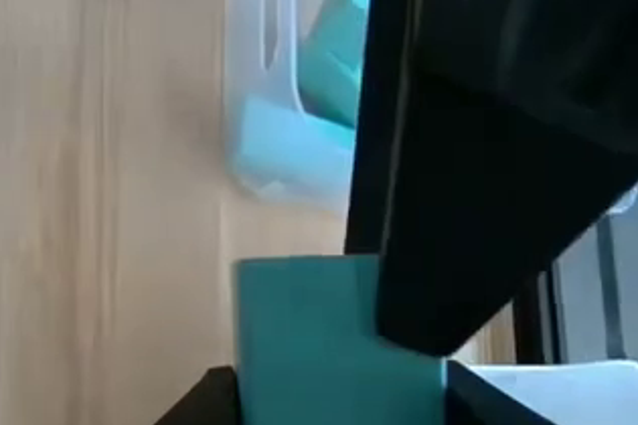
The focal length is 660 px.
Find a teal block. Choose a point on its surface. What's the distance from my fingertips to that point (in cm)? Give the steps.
Where the fingertips would meet: at (334, 394), depth ≈ 10.9 cm
Teal block: at (341, 393), depth ≈ 9.1 cm
Forward = object depth - fingertip depth = 9.1 - 10.9 = -1.8 cm
Right of the fingertips ≈ -0.1 cm
Down from the fingertips ≈ -0.3 cm
Total distance = √(forward² + right² + down²) = √((-1.8)² + (-0.1)² + (-0.3)²) = 1.8 cm
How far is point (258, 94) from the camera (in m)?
0.31
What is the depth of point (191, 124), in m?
0.30
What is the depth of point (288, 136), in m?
0.30
